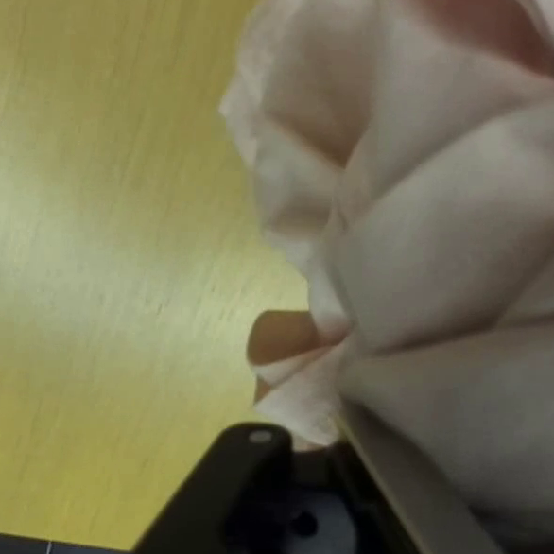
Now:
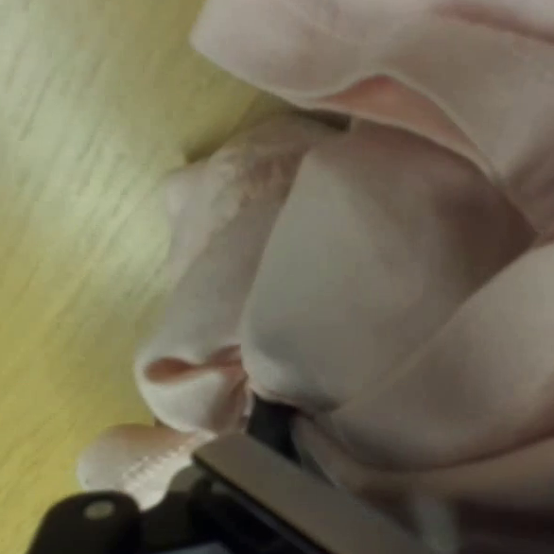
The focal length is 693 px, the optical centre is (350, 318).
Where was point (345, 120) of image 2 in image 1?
out of view
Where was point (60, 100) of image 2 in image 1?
out of view
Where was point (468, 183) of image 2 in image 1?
out of view
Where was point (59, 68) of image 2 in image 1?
out of view
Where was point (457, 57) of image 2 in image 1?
out of view
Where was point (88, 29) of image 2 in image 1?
out of view
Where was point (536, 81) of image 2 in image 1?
out of view
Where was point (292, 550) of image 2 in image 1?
on the gripper
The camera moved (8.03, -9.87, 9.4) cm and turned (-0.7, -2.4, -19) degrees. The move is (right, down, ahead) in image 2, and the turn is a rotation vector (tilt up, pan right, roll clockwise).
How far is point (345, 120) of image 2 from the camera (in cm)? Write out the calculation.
Match in image 1: out of view, so can't triangulate
Depth by eye ~ 14.1 cm
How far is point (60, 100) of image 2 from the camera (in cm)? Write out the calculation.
Match in image 1: out of view, so can't triangulate
Depth by eye ~ 15.1 cm
